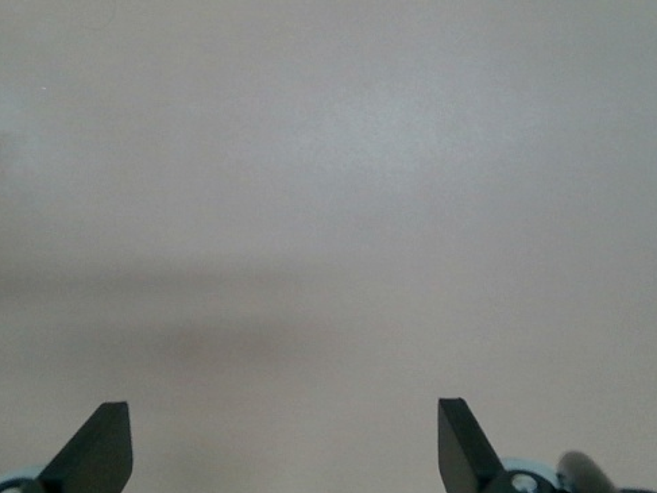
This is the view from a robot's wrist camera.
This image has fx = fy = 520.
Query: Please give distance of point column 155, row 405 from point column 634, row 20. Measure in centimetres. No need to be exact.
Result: 77 cm or so.
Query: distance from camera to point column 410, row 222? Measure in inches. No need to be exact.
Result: Close to 26 in.
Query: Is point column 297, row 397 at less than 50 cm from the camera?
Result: no
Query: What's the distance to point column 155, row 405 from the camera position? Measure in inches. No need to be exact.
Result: Around 26 in.
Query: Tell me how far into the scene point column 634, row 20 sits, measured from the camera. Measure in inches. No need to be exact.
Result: 25 in from the camera.
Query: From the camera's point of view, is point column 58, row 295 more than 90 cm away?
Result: no
